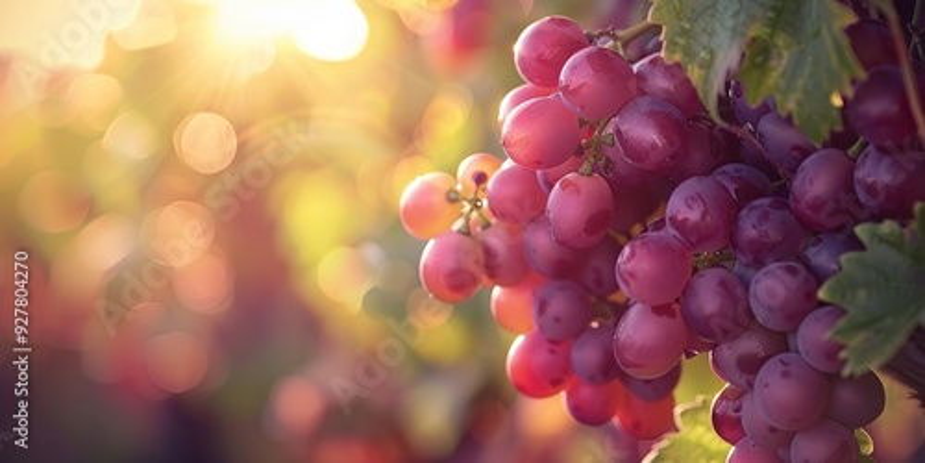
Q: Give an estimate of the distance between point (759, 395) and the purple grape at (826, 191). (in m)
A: 0.06 metres
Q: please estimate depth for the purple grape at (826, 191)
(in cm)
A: 46 centimetres
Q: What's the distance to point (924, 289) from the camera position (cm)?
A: 43 centimetres
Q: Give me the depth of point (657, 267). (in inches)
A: 19 inches
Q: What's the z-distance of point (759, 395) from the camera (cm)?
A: 49 centimetres
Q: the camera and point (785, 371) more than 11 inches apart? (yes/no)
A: Yes
